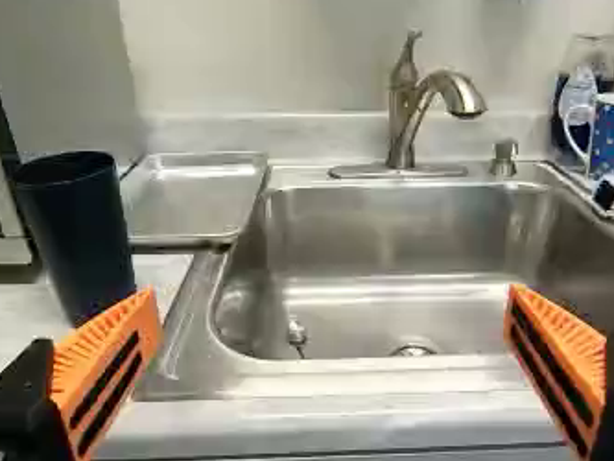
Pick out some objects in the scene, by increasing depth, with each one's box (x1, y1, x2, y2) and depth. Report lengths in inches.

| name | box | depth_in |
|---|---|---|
| black cup | [13, 151, 136, 326] | 15.2 |
| metal tray | [122, 153, 267, 249] | 28.9 |
| soap dispenser | [389, 30, 422, 129] | 29.2 |
| metal faucet | [328, 31, 487, 179] | 29.3 |

